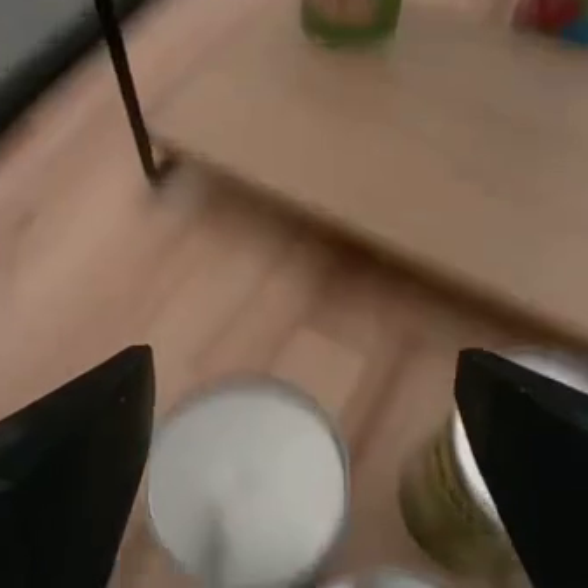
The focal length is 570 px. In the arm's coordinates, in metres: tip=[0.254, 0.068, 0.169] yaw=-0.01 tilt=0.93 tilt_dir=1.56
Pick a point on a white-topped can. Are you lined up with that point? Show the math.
White-topped can: pixel (238, 494)
Where the gripper would land if it went straight down: (298, 483)
Error right in the image ≈ -0.019 m
Error up in the image ≈ -0.003 m
Image right, in the arm's axes = (cos(yaw), sin(yaw)) = (cos(-0.01), sin(-0.01)) = (1.000, -0.010)
Image up, in the arm's axes = (-sin(yaw), cos(yaw)) = (0.010, 1.000)
Move = error right · image right + error up · image up = -0.019 · (1.000, -0.010) + (-0.003) · (0.010, 1.000) = (-0.019, -0.003) m
New position = tip + move = (0.254, 0.068) + (-0.019, -0.003) = (0.235, 0.065) m
Length of the move = √((-0.019)² + (-0.003)²) = 0.019 m
Lined up (within 0.02 m)? 0.019 < 0.02, so yes
